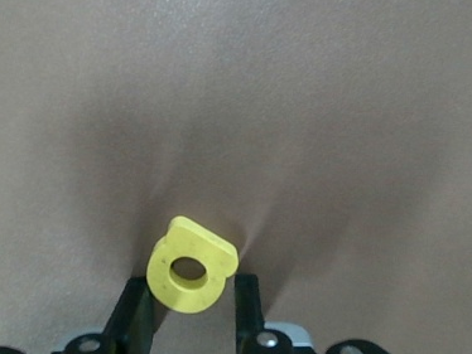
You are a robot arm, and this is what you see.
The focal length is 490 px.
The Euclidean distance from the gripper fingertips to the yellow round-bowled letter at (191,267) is 2 cm.
